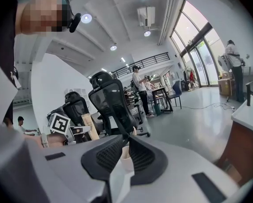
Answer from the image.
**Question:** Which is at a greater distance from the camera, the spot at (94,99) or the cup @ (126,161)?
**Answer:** The spot at (94,99)

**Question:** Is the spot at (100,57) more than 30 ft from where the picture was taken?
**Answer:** No

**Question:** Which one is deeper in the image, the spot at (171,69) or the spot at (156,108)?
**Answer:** The spot at (171,69)

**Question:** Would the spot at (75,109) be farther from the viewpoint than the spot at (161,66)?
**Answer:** No

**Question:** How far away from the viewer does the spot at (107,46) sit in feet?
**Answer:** 16.0 ft

